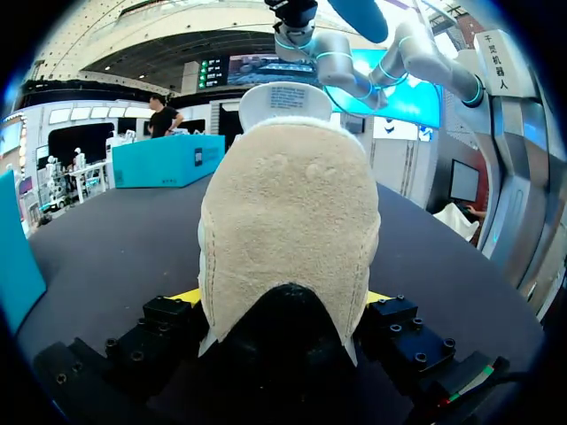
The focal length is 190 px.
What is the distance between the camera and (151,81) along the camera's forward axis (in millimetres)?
4512

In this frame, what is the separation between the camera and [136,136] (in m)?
4.759

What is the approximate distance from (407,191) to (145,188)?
4.027m

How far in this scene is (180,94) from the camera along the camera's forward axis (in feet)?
17.518

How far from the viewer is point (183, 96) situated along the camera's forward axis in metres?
5.366

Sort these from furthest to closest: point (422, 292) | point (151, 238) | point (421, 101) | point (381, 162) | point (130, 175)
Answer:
point (381, 162) → point (421, 101) → point (130, 175) → point (151, 238) → point (422, 292)

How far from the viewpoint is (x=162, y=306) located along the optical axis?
0.061m

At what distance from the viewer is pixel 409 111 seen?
1.008m

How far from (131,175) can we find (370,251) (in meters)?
0.620

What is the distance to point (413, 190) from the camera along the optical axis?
2.885 m

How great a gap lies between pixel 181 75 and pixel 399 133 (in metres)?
7.565

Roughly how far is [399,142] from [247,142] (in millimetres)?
4359

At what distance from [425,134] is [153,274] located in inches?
148.81

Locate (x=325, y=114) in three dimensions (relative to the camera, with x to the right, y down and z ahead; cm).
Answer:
(3.7, -8.6, 13.8)

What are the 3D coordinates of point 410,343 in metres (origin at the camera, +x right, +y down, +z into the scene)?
(0.046, 0.045, 0.043)

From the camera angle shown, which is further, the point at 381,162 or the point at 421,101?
the point at 381,162

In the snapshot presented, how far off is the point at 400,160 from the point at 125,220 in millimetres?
4302

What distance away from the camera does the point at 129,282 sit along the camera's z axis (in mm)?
128

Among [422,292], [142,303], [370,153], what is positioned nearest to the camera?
[142,303]

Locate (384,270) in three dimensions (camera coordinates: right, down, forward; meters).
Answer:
(0.113, 0.059, 0.177)

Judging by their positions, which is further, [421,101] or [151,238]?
[421,101]

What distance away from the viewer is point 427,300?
5.03 inches

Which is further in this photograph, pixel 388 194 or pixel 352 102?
pixel 352 102
